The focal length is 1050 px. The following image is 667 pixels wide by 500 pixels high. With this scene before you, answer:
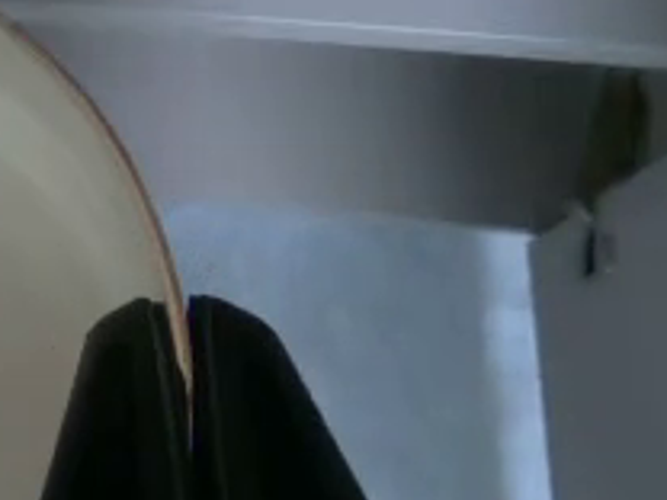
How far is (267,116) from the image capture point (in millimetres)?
703

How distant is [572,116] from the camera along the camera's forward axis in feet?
2.340

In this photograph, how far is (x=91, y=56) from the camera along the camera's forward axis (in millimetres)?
703

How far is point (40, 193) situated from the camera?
0.144 meters

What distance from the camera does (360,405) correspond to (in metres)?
0.790

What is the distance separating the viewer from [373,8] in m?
0.388

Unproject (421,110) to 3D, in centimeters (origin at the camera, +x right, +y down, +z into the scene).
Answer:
(5.1, -8.7, 71.0)

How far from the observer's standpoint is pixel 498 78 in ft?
2.355

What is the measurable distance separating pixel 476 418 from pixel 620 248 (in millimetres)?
271

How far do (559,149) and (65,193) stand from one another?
1.955 feet

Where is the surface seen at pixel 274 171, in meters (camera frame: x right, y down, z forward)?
(-0.041, -0.050, 0.698)

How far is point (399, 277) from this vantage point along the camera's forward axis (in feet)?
2.671

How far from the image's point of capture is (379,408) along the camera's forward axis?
2.596ft

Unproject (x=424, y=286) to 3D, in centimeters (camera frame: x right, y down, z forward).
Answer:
(6.3, 2.9, 81.4)
